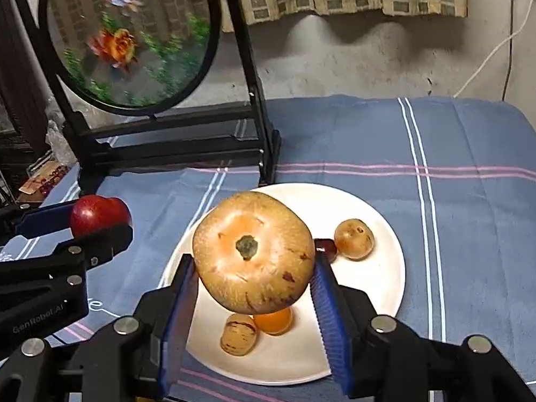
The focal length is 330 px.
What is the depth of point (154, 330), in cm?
7.5
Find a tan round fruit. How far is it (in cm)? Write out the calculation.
Position in the image: (253, 248)
Endpoints: (212, 211), (296, 300)
Size in the image = sqrt((296 - 212)**2 + (300 - 211)**2) = 122 px
Actual size ~ 4.4 cm
Depth = focal length * actual size / size in the image = 330 * 4.4 / 122 = 11.9 cm
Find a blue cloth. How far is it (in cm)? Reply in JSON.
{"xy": [479, 209], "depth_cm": 33.9}
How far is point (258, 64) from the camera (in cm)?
111.7
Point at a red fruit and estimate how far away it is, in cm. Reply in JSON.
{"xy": [95, 212], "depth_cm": 18.6}
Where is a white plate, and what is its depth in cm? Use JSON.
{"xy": [288, 359], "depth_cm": 27.7}
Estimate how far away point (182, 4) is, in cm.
37.2
